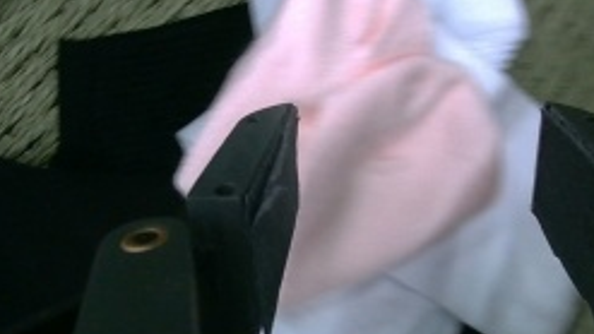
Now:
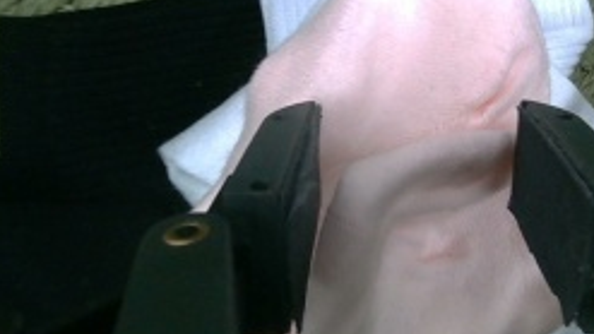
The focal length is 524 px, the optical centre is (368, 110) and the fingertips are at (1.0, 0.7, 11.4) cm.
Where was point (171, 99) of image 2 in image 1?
[187, 98]
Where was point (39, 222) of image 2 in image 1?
[91, 186]
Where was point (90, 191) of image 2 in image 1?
[127, 167]
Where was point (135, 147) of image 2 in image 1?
[161, 134]
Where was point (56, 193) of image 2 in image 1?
[102, 169]
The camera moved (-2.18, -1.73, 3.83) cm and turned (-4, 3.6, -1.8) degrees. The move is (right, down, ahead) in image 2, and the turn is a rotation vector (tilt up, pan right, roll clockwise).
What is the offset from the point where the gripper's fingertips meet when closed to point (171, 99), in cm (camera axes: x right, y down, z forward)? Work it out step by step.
In image 1: (187, 98)
Lens distortion: small
Corrected for the turn = (187, 98) rotated by (4, -3.6, 1.8) degrees = (149, 54)
Parallax in y = 54 − 99 = -45 px
Pixels from centre = 54 − 110 = -56 px
Depth = (focal length × move down − pixels from centre × move ahead) / parallax = (524 × (-1.73) − (-56) × 3.83) / (-45) = (-906.52 − (-214.48)) / (-45) = -692.04 / (-45) = 15.4 cm
Right of the camera = (x − centre x) × depth / focal length = (171 − 368) × 15.4 / 524 = -5.8 cm
Down from the camera = (y − centre y) × depth / focal length = (99 − 110) × 15.4 / 524 = -0.3 cm
From the fingertips = (right, down, depth) − fingertips = (-5.8, -0.3, 15.4) − (1.0, 0.7, 11.4) = (-6.8, -1.0, 4.0) cm
Is that point where the fingertips would close? no
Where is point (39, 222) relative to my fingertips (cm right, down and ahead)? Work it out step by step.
In image 1: (91, 186)
Lens distortion: small
Corrected for the turn = (91, 186) rotated by (4, -3.6, 1.8) degrees = (48, 142)
Parallax in y = 142 − 222 = -80 px
Pixels from centre = 142 − 110 = 32 px
Depth = (focal length × move down − pixels from centre × move ahead) / parallax = (524 × (-1.73) − 32 × 3.83) / (-80) = (-906.52 − 122.56) / (-80) = -1029.08 / (-80) = 12.9 cm
Right of the camera = (x − centre x) × depth / focal length = (39 − 368) × 12.9 / 524 = -8.1 cm
Down from the camera = (y − centre y) × depth / focal length = (222 − 110) × 12.9 / 524 = 2.8 cm
From the fingertips = (right, down, depth) − fingertips = (-8.1, 2.8, 12.9) − (1.0, 0.7, 11.4) = (-9.1, 2.1, 1.5) cm
Is that point where the fingertips would close? no
